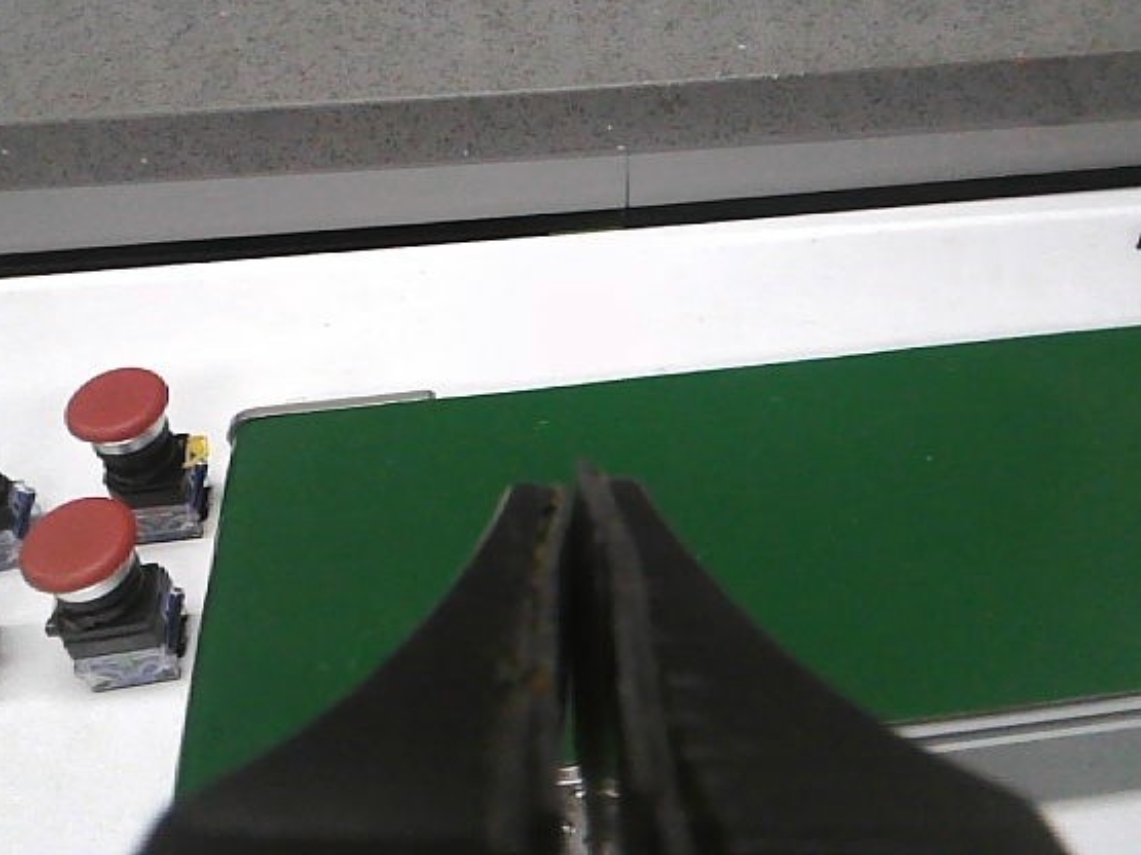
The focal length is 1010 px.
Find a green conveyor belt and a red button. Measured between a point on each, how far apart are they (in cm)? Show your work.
Green conveyor belt: at (969, 527), depth ≈ 34.4 cm
Red button: at (120, 403), depth ≈ 39.1 cm
Offset across the image ≈ 31.1 cm
Depth offset = 39.1 - 34.4 = 4.7 cm
Straight-line distance = sqrt(offset across the image^2 + depth offset^2) = sqrt(31.1^2 + 4.7^2) = 31.5 cm
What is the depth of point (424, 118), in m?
0.52
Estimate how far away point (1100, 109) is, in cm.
56.1
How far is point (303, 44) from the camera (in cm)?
55.8
